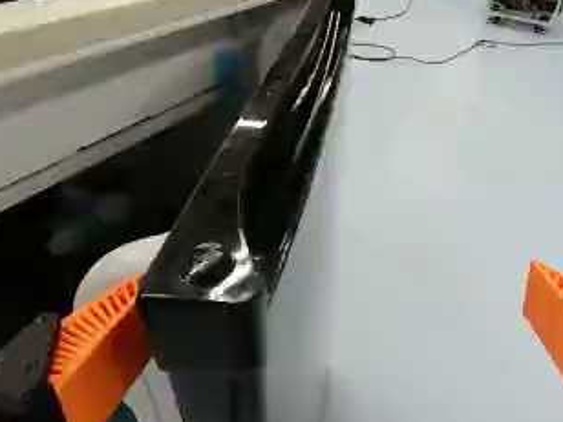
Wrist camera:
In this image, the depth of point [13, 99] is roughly 0.346 m.
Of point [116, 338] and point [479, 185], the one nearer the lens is point [116, 338].
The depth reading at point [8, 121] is 0.350 m.
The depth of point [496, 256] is 1.192 m.
